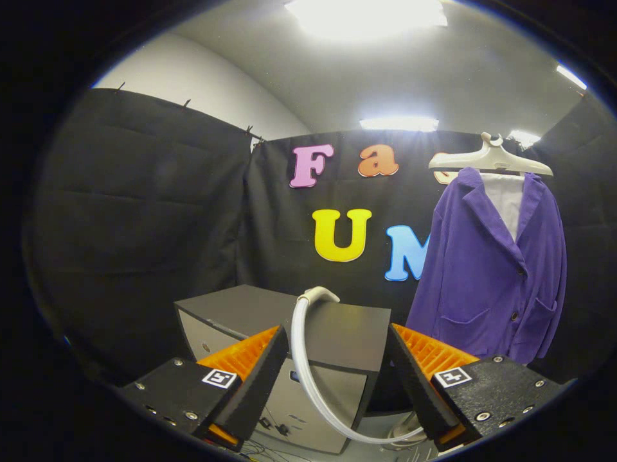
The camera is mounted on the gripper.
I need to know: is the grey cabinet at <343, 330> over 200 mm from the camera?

Yes.

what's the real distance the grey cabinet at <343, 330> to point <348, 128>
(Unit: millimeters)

3188 mm.

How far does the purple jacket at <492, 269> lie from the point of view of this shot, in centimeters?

29.6 cm.

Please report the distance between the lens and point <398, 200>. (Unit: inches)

37.4 in.

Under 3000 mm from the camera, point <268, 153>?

Yes.

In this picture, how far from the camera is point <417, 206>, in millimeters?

909 mm.

